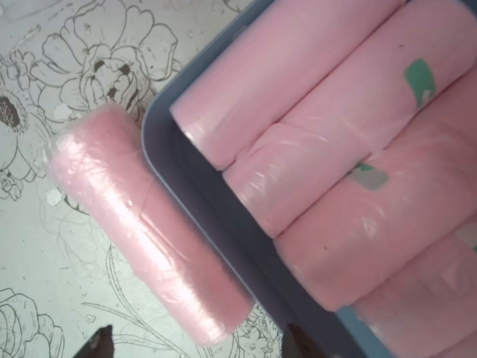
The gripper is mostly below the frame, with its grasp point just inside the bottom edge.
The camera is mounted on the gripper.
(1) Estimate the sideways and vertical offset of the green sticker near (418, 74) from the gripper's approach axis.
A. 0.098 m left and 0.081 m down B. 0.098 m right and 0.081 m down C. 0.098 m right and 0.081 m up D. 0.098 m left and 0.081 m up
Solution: C. 0.098 m right and 0.081 m up
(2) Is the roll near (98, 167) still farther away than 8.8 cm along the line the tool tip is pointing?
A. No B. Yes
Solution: A. No
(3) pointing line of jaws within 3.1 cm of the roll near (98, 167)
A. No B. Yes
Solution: A. No
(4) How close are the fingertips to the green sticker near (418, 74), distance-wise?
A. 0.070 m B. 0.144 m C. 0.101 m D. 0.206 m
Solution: B. 0.144 m
